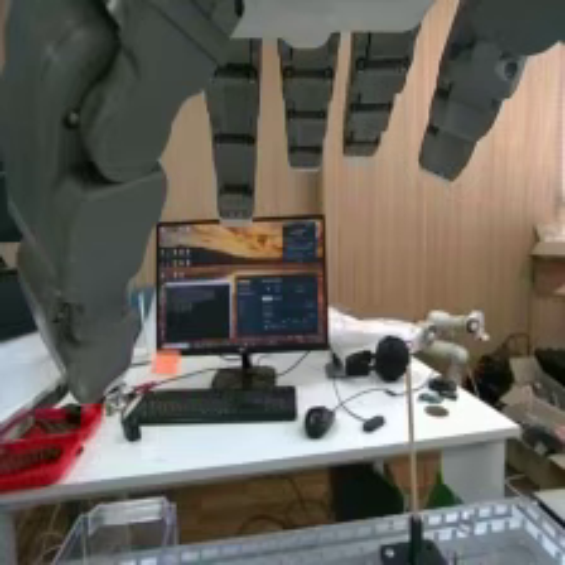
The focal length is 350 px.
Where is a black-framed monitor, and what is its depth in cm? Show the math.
Location: (261, 286)
Opposite edges: (157, 293), (326, 293)
Size in pixels = 326 - 157 = 169 px
Physical size ≈ 51.8 cm
Depth = focal length × physical size / size in pixels = 350 × 51.8 / 169 = 107.3 cm
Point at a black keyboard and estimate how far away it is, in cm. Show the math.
Location: (203, 404)
Opposite edges: (137, 408), (296, 404)
Size in pixels = √((296 - 137)² + (408 - 404)²) = 159 px
Physical size ≈ 41.8 cm
Depth = focal length × physical size / size in pixels = 350 × 41.8 / 159 = 92.0 cm
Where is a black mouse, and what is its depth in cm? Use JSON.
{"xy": [319, 419], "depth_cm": 79.2}
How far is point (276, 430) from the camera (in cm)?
81.5
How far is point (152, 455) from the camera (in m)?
0.73
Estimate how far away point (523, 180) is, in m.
2.79
